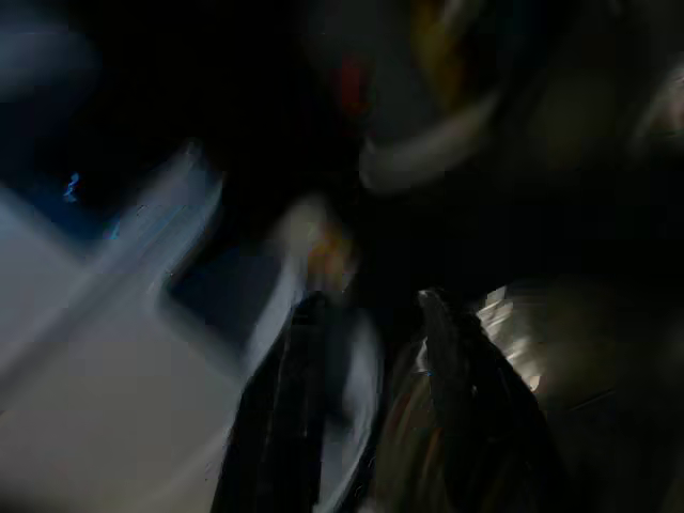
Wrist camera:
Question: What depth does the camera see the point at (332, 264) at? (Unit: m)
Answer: 0.457 m.

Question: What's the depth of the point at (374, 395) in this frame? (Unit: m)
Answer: 0.319 m.

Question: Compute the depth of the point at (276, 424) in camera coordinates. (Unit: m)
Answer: 0.070 m.

